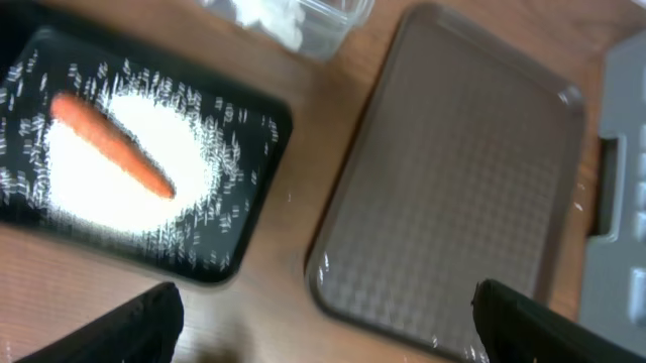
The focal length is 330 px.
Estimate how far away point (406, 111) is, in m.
0.40
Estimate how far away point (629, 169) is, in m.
0.42
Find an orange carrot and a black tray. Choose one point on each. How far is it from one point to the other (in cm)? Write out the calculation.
Orange carrot: at (91, 125), depth ~ 28.6 cm
Black tray: at (68, 40), depth ~ 31.2 cm
Offset across the image ~ 9.6 cm
Depth offset = 31.2 - 28.6 = 2.6 cm
Total distance = sqrt(offset across the image**2 + depth offset**2) = sqrt(9.6**2 + 2.6**2) = 9.9 cm
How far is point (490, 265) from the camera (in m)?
0.40
